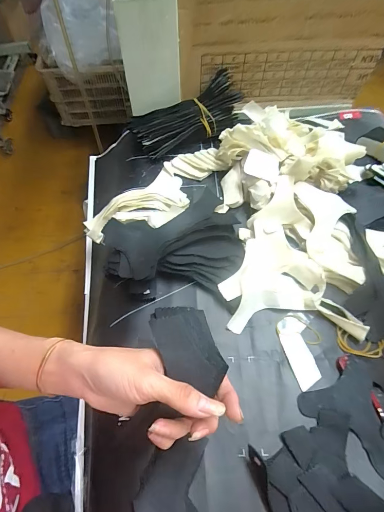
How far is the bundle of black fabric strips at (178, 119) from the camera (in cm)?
54.6
